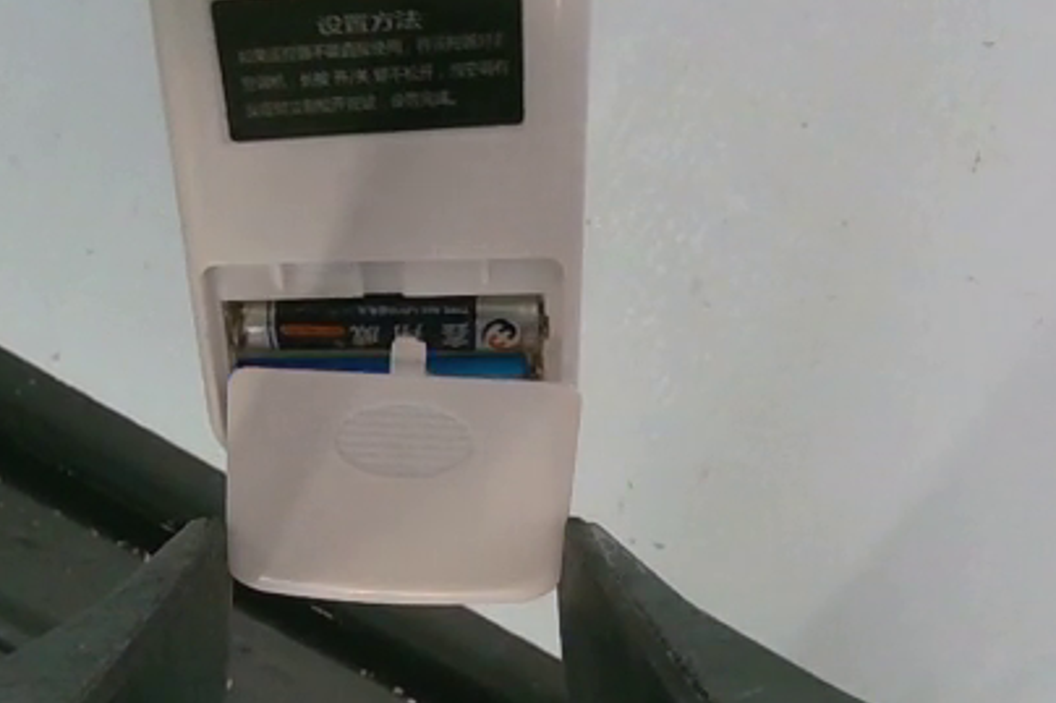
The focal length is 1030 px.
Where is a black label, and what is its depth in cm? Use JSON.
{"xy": [414, 56], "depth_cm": 12.4}
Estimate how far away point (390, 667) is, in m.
0.38
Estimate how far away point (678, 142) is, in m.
0.30
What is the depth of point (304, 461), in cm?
14.4
